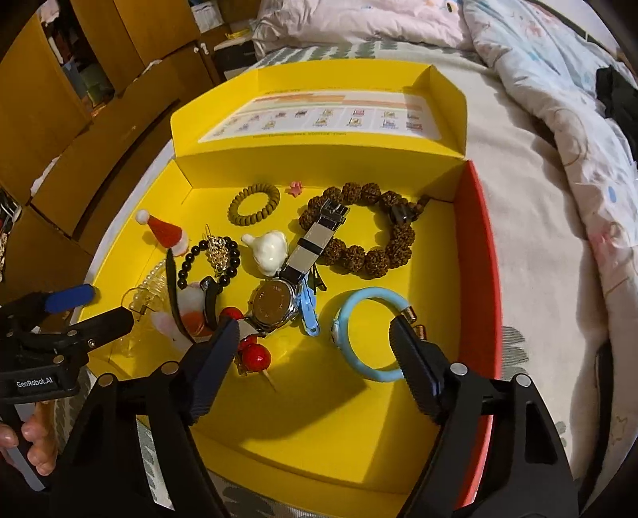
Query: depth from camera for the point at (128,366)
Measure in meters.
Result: 0.175 meters
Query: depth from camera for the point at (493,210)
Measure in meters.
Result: 0.198 meters
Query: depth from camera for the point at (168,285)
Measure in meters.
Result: 0.110 meters
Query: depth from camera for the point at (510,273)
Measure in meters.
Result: 0.167 meters
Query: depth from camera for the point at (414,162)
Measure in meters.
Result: 0.195 meters
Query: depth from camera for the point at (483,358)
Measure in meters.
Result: 0.103 meters
